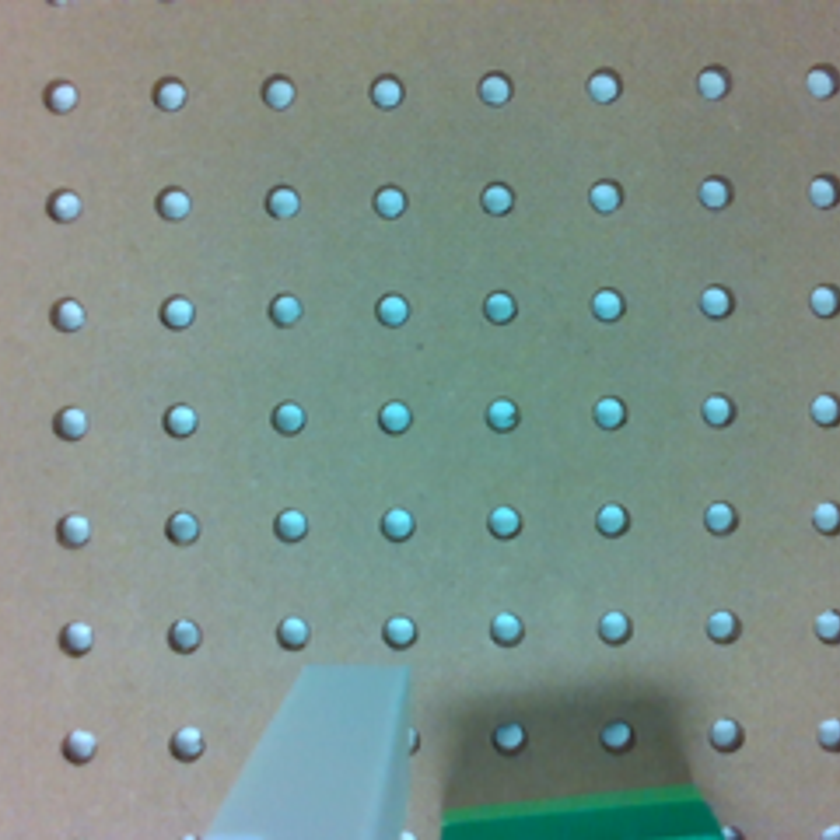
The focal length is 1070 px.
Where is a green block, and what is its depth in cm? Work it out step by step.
Pixel: (656, 813)
Endpoints: (446, 812), (712, 812)
Span in the image = 712 − 446 = 266 px
True span ≈ 6.1 cm
Distance from the camera = focal length × true span ÷ span in the image = 1070 × 6.1 ÷ 266 = 24.5 cm
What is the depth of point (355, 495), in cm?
25.2
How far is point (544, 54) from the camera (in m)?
0.251
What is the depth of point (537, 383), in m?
0.252
